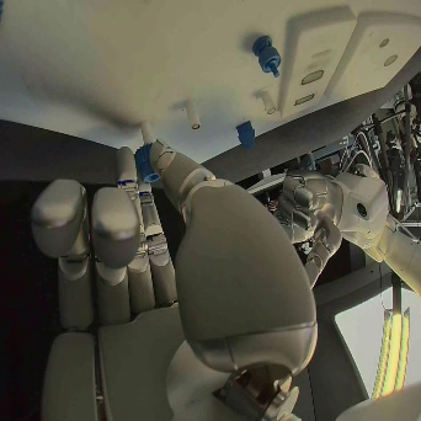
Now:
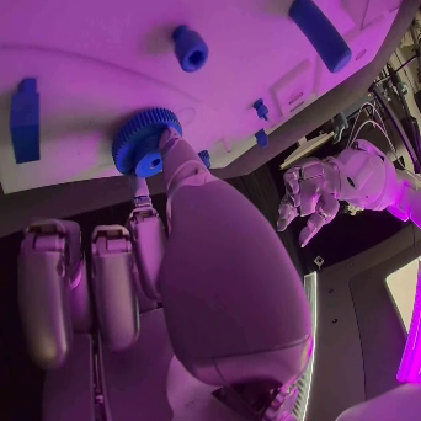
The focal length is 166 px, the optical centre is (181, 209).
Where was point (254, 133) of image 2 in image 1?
[235, 124]
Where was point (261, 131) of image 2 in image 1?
[246, 123]
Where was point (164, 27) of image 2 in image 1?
moved
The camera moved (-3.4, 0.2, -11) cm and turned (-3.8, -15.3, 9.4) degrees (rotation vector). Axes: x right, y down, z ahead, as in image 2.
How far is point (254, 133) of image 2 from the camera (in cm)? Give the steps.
Match in image 1: (235, 124)
Lens distortion: too large to triangulate
Depth ≈ 26.2 cm
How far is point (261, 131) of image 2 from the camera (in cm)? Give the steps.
Match in image 1: (246, 123)
Lens distortion: too large to triangulate
Depth ≈ 25.5 cm
